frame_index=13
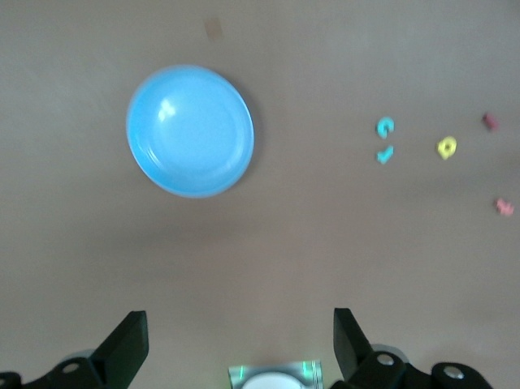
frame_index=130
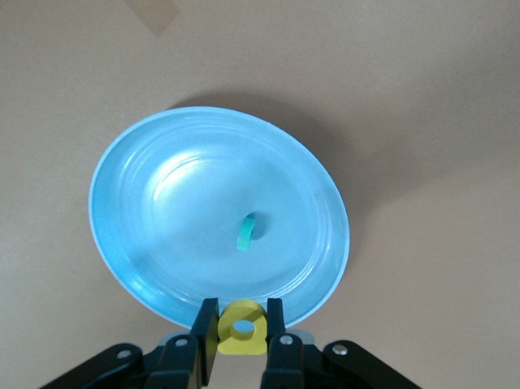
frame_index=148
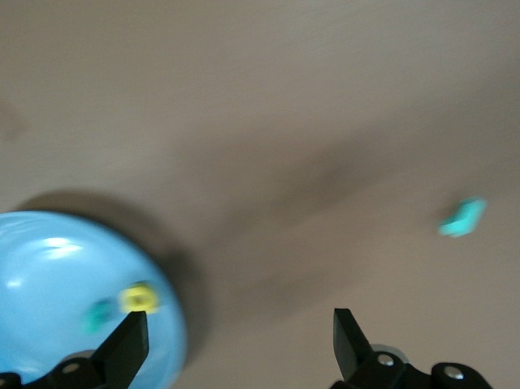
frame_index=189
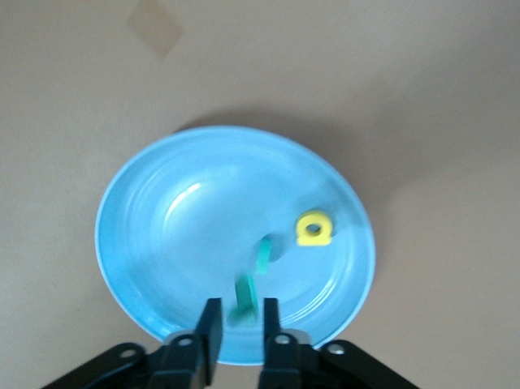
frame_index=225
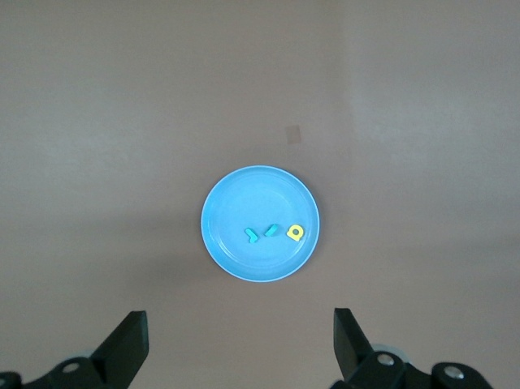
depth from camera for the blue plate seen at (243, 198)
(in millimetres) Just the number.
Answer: 542
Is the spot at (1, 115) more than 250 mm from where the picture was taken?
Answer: Yes.
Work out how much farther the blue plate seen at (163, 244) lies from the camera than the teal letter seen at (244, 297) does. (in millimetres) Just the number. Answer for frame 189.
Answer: 45
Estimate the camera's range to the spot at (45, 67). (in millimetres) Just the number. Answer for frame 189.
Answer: 203
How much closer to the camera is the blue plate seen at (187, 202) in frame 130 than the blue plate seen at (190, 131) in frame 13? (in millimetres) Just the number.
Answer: 259
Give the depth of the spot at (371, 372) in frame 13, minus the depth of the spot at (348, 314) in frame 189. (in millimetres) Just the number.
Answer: -135
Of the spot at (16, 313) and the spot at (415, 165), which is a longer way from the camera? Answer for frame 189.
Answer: spot at (16, 313)
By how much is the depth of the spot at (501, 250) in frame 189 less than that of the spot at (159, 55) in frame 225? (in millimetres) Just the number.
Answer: 302
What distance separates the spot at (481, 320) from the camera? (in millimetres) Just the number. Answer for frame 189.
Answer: 254
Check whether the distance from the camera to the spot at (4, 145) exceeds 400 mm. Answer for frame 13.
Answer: Yes.
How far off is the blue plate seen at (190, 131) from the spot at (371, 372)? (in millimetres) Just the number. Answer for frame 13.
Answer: 465
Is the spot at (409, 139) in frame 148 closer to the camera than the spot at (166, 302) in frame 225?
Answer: Yes.
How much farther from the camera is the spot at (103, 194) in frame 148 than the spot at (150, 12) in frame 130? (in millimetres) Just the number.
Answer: 37
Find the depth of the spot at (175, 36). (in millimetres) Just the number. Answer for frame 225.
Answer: 525
